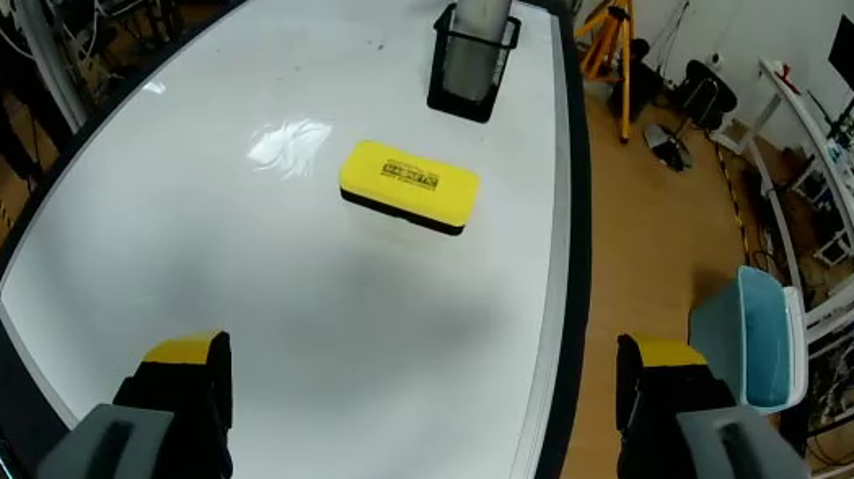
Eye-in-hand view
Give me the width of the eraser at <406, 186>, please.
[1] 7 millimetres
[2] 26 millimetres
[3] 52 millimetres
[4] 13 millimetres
[3] 52 millimetres

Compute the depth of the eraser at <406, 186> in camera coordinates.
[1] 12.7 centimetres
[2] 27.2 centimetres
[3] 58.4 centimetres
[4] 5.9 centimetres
[2] 27.2 centimetres

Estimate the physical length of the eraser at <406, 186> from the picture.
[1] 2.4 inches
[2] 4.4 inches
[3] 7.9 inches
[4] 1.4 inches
[2] 4.4 inches

